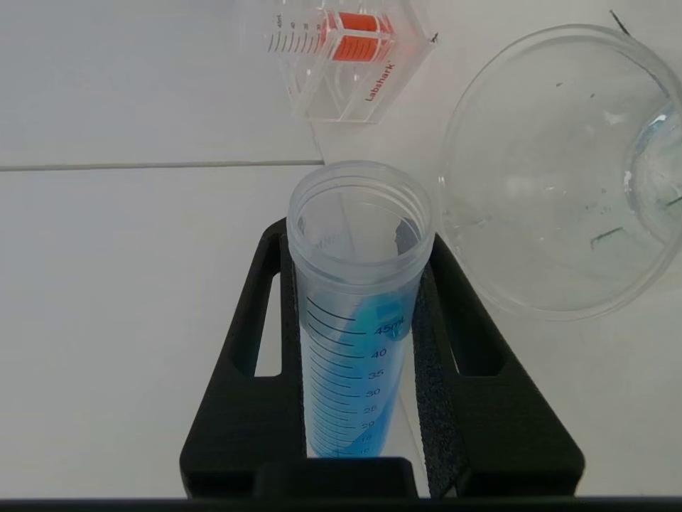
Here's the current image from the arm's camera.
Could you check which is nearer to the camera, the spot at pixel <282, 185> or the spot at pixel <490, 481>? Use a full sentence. The nearer to the camera, of the spot at pixel <282, 185> and the spot at pixel <490, 481>, is the spot at pixel <490, 481>.
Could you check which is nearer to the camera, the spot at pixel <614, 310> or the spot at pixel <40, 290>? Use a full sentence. The nearer to the camera, of the spot at pixel <614, 310> and the spot at pixel <40, 290>, is the spot at pixel <614, 310>.
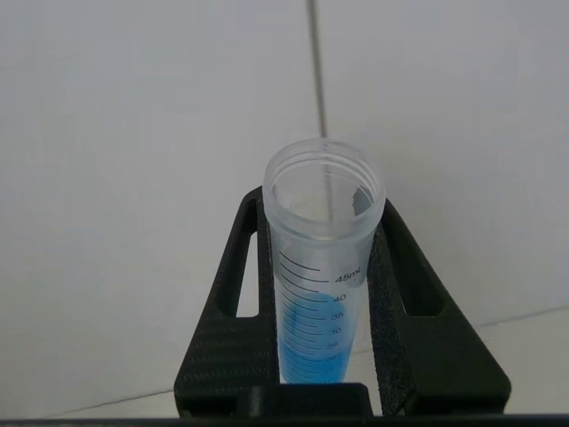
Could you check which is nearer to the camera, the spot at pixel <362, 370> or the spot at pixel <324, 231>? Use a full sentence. The nearer to the camera, of the spot at pixel <362, 370> and the spot at pixel <324, 231>, is the spot at pixel <324, 231>.
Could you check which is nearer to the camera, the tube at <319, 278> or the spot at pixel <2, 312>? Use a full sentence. The nearer to the camera, of the tube at <319, 278> and the spot at pixel <2, 312>, is the tube at <319, 278>.
